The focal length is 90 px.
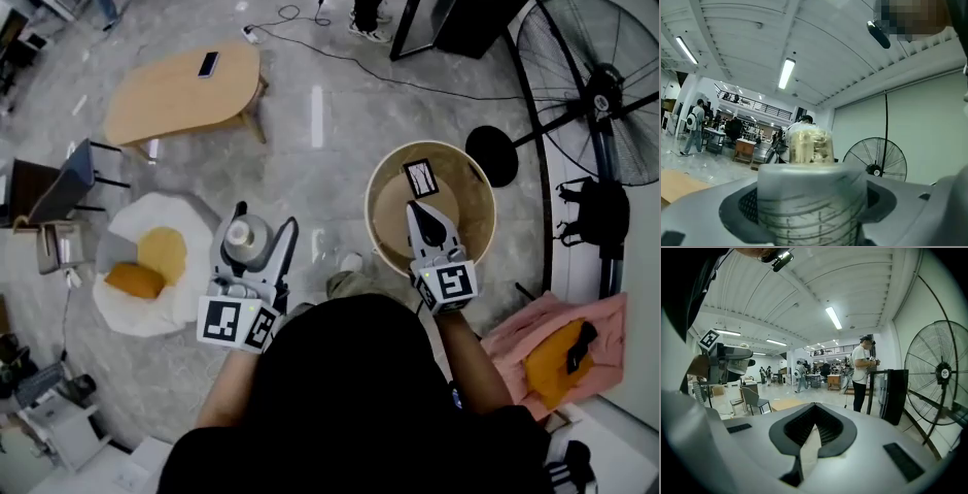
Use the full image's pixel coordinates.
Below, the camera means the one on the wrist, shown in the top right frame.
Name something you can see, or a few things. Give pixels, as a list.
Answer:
- container [809,227]

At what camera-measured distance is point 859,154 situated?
1.043 m

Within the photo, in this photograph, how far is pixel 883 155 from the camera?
91.7 centimetres

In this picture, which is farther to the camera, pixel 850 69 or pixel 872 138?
pixel 850 69

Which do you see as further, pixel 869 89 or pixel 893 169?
pixel 869 89

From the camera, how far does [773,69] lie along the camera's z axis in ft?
7.515

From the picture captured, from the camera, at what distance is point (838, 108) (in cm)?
319.1

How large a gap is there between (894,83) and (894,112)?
590 mm

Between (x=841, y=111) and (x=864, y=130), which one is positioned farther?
(x=841, y=111)

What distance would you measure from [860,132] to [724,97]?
644.4 cm

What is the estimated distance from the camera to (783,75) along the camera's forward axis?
1.974 m

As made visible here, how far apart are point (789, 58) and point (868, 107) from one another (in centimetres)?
205.1

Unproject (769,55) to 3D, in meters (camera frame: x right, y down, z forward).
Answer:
(-1.036, -1.593, 1.800)

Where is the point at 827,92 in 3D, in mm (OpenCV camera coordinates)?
(446, -1004, 3039)

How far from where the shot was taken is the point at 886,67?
1.522 metres

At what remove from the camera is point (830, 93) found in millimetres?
3027

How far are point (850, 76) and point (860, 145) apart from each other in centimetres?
178.6

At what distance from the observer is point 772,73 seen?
8.025 feet
